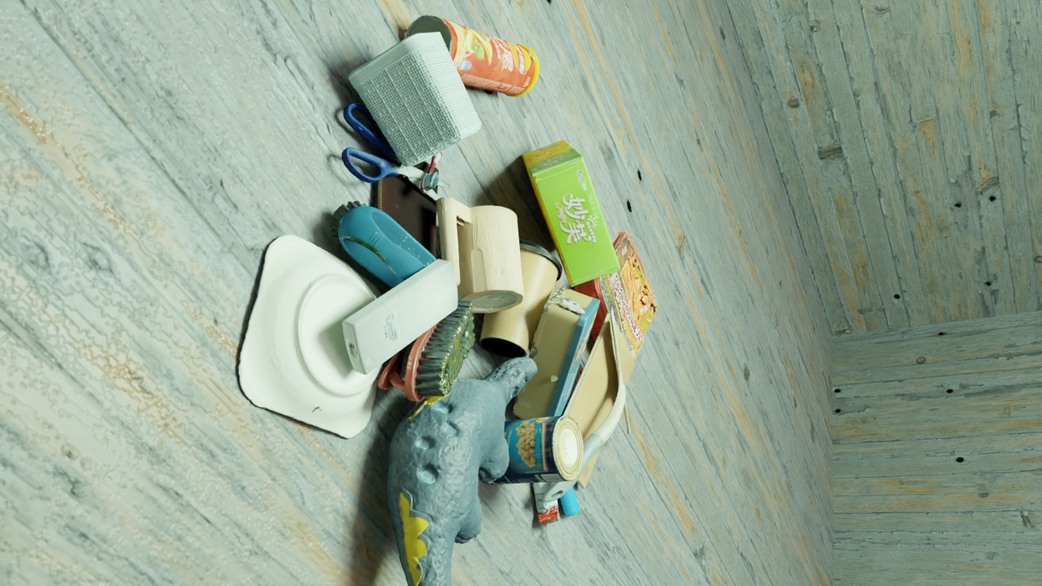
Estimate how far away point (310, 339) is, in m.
0.67
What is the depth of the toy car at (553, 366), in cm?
103.3
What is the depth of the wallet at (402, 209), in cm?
82.6
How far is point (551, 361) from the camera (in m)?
0.91
